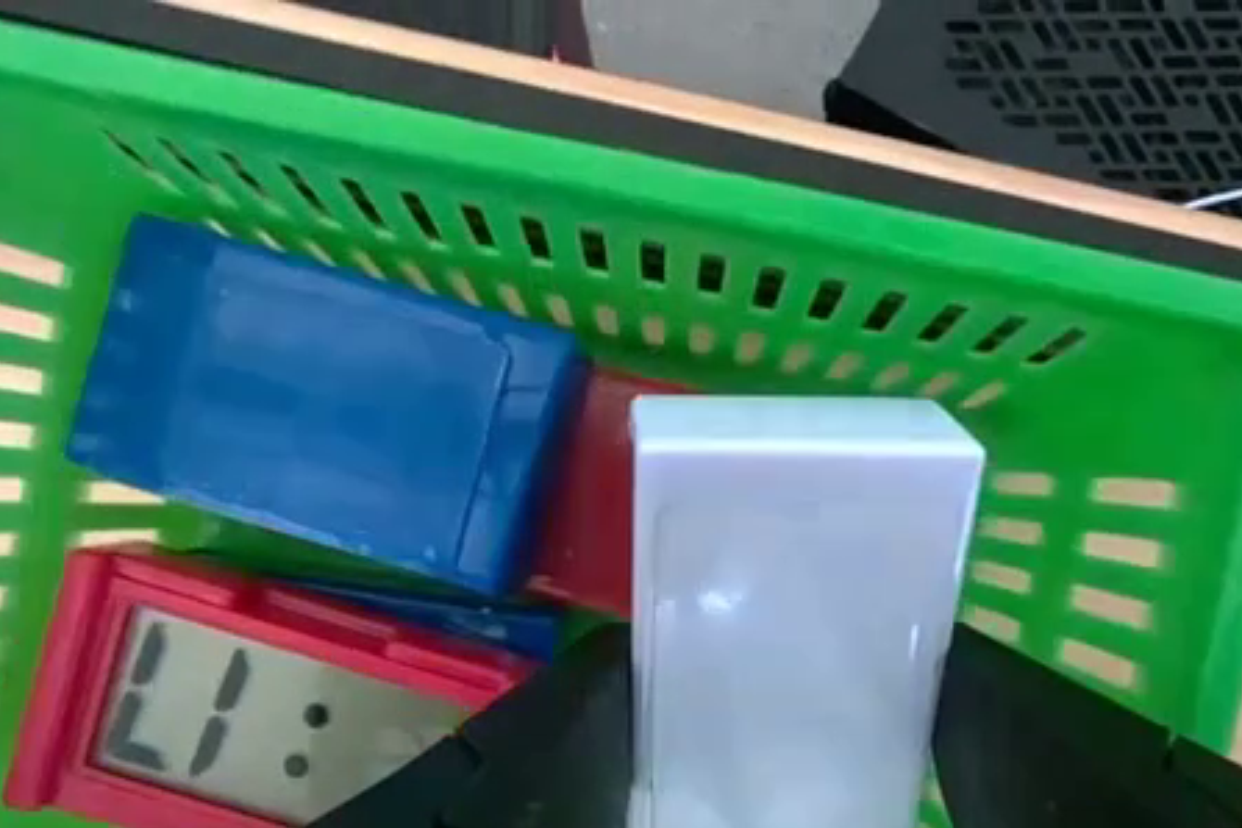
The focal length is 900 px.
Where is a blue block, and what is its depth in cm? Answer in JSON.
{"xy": [318, 401], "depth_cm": 11.5}
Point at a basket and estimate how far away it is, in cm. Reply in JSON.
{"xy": [15, 134], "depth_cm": 9.8}
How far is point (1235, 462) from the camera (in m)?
0.092
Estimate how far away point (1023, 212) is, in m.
0.128
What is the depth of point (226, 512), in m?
0.115
